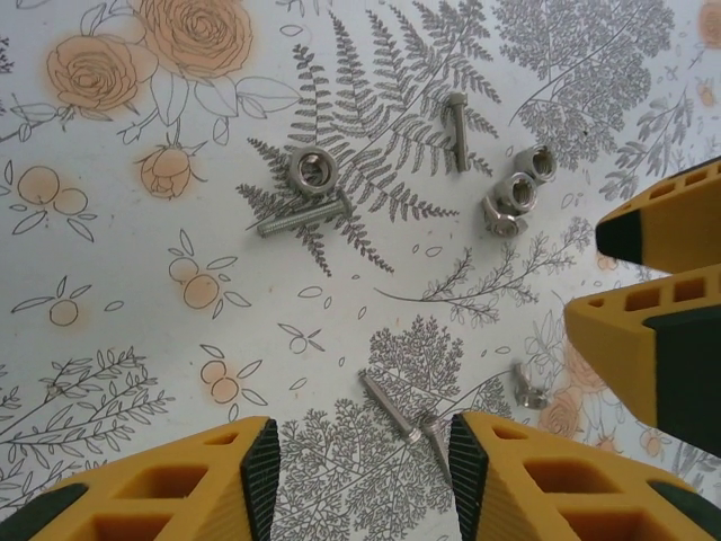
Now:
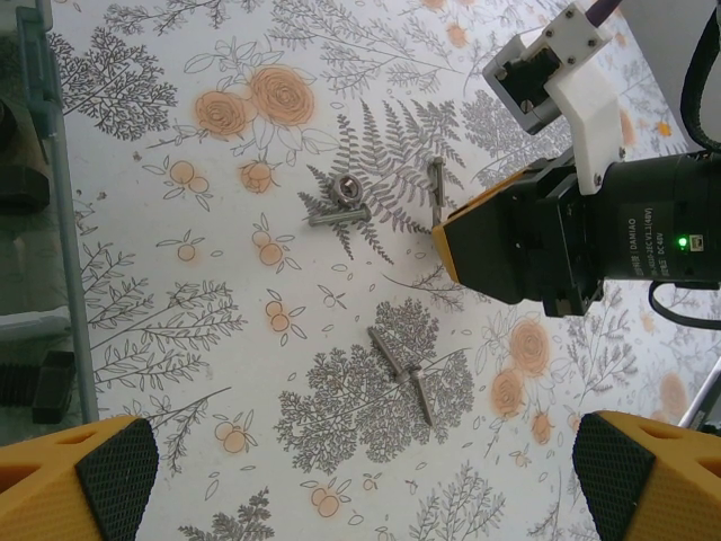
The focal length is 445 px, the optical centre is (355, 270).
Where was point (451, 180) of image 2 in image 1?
[478, 127]
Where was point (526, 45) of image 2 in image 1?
moved
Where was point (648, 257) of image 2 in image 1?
moved
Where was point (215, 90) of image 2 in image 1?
[79, 34]
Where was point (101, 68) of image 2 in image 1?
out of view
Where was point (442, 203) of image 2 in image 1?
[464, 165]
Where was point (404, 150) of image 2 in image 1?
[405, 89]
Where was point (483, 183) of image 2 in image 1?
[528, 122]
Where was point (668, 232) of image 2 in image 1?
moved
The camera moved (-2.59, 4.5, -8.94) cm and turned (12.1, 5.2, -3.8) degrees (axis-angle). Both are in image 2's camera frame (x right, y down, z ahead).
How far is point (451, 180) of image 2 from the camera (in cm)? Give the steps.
Match in image 1: (478, 127)
Lens distortion: small
With the camera's turn undone = (478, 127) rotated by (-12.1, -5.2, 3.8) degrees = (437, 234)
Shift in y = 234 − 180 = 54 px
Pixels from centre = 234 − 270 = -36 px
Depth = (focal length × move down − pixels from centre × move ahead) ÷ shift = (445 × 4.5 − (-36) × (-8.94)) ÷ 54 = (2002.5 − 321.84) ÷ 54 = 1680.66 ÷ 54 = 31.1 cm
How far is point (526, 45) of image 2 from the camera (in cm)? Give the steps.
Match in image 1: it moved, so can't triangulate
Estimated depth ≈ 19.1 cm
